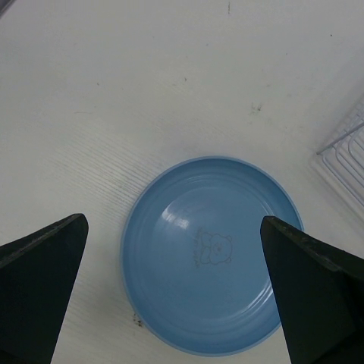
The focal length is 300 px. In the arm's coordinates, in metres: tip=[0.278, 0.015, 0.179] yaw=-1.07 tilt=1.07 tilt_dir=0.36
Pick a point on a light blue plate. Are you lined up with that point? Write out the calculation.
Light blue plate: at (211, 254)
Spot straight below the gripper: (140, 228)
Offset right in the image ≈ 0.076 m
Offset up in the image ≈ -0.027 m
Image right, in the arm's axes = (cos(yaw), sin(yaw)) = (cos(-1.07), sin(-1.07)) = (0.480, -0.877)
Image up, in the arm's axes = (-sin(yaw), cos(yaw)) = (0.877, 0.480)
Move = offset right × image right + offset up × image up = 0.076 × (0.480, -0.877) + (-0.027) × (0.877, 0.480) = (0.013, -0.080) m
Target = tip + move = (0.278, 0.015) + (0.013, -0.080) = (0.291, -0.065) m
Length of the move = √(0.013² + (-0.080)²) = 0.081 m
Lined up (within 0.02 m)? 0.081 ≥ 0.02, so no
